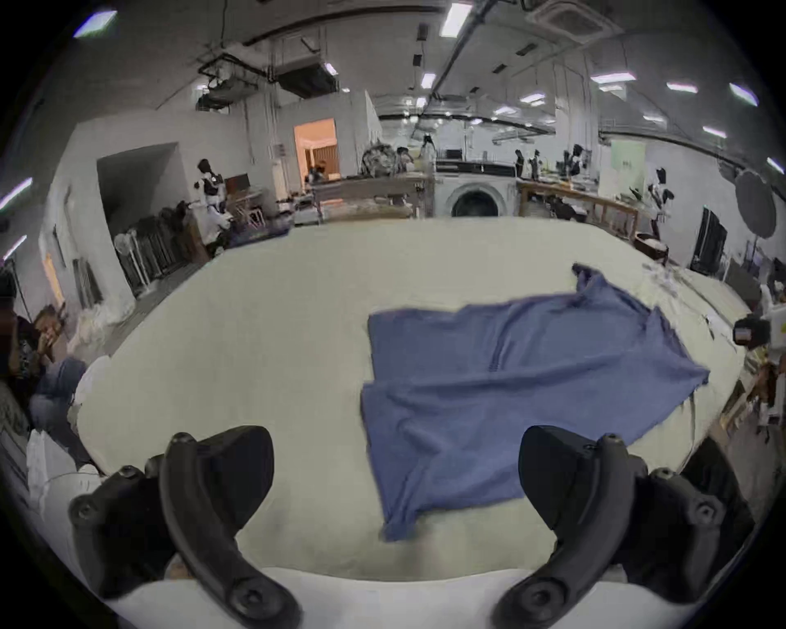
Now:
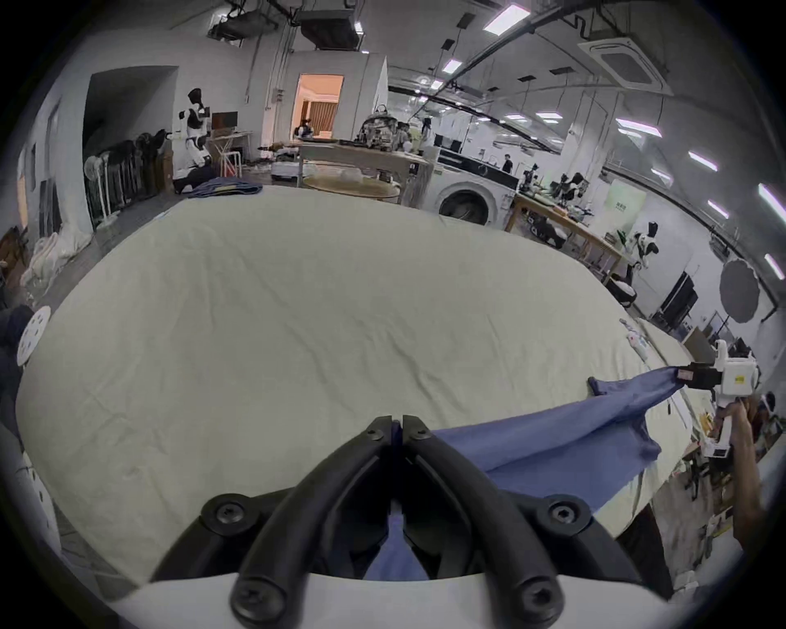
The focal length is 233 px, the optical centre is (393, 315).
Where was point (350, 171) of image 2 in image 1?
[364, 203]
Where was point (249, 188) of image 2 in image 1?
[272, 233]
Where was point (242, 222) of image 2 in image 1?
[278, 259]
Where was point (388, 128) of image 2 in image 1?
[385, 155]
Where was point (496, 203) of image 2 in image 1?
[502, 196]
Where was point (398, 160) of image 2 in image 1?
[401, 181]
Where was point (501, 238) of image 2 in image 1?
[507, 223]
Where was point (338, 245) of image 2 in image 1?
[360, 259]
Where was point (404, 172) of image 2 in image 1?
[412, 192]
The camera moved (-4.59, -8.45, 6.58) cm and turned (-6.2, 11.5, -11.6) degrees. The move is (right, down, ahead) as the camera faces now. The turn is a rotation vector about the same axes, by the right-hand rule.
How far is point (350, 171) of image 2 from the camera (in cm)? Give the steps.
Match in image 1: (364, 203)
Lens distortion: too large to triangulate
Depth by eye ≈ 158.9 cm
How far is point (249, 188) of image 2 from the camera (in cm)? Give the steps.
Match in image 1: (272, 233)
Lens distortion: too large to triangulate
Depth by eye ≈ 64.7 cm
